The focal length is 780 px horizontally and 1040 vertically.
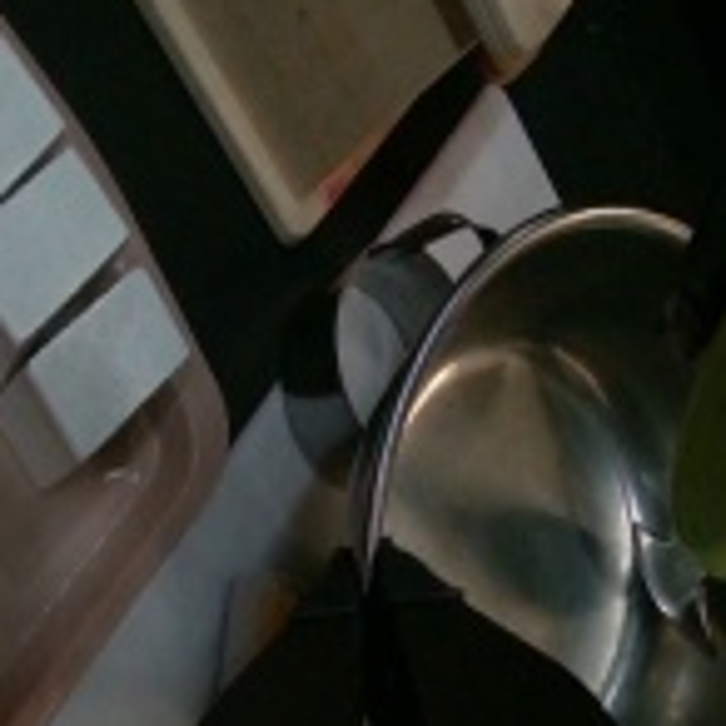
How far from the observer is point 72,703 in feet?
0.60

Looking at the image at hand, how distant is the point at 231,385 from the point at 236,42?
73mm

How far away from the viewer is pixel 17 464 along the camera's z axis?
0.18m

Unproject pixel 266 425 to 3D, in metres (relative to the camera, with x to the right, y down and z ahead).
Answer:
(-0.028, 0.014, 0.225)

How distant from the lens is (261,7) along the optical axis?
0.22m

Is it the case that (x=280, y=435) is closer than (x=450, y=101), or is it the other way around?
(x=280, y=435)

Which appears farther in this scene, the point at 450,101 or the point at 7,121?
the point at 450,101

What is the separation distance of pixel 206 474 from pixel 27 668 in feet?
0.19

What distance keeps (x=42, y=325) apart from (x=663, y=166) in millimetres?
302

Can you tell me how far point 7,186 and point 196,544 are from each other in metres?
0.08

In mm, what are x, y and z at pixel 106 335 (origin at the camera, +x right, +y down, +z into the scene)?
(-57, -4, 172)

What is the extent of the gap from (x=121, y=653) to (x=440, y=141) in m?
0.18

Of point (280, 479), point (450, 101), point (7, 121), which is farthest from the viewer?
point (450, 101)

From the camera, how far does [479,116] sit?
30.4 cm

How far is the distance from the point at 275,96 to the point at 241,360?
5.7cm

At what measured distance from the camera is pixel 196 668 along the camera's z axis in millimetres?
201

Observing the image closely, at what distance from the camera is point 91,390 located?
168 millimetres

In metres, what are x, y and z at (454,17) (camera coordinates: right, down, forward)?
(0.021, -0.060, 0.187)

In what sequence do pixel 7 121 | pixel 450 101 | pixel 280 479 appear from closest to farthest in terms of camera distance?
pixel 7 121 → pixel 280 479 → pixel 450 101

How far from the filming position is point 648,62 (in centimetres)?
38.0

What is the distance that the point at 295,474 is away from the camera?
228mm

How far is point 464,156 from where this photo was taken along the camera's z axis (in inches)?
11.63
